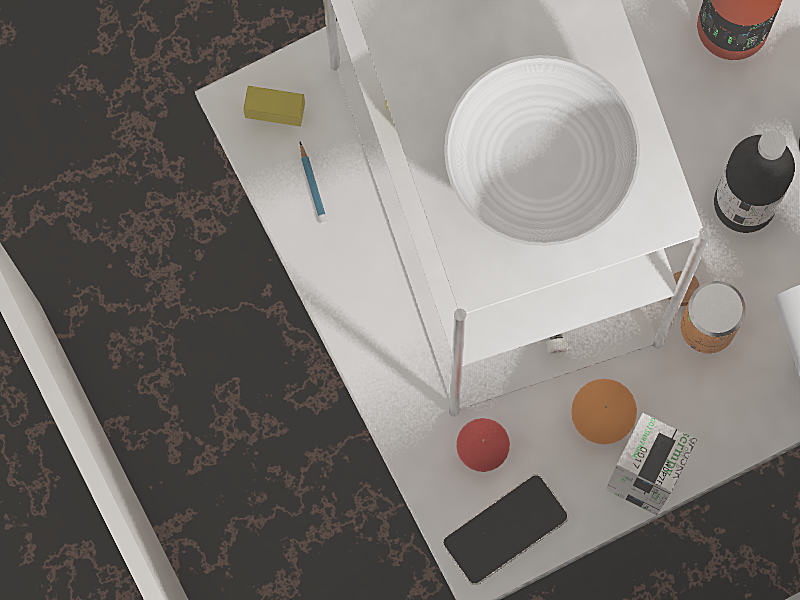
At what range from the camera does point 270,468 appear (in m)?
4.449

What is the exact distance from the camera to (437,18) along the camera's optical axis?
3.157 m

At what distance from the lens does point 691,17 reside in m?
3.812

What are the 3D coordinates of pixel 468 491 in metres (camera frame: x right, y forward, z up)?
(0.081, 3.707, -0.226)

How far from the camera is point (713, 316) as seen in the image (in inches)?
142.50

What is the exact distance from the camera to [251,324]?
14.722 feet

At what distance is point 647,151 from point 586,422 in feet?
1.984

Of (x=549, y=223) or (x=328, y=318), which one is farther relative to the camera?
(x=328, y=318)

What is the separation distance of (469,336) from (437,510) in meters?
0.357

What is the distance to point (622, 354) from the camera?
3729 millimetres

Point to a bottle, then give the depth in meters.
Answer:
(754, 182), 3.557 meters

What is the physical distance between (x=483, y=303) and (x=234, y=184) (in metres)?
1.469

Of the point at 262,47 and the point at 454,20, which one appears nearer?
the point at 454,20

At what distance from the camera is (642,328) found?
373.5cm

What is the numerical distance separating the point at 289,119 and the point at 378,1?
618 mm

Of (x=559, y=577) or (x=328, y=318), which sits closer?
(x=328, y=318)

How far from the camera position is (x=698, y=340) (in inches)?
144.54

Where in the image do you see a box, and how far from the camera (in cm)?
[650,464], 348.9 cm

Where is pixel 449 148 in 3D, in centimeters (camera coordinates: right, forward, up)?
(4.9, 309.0, 14.9)
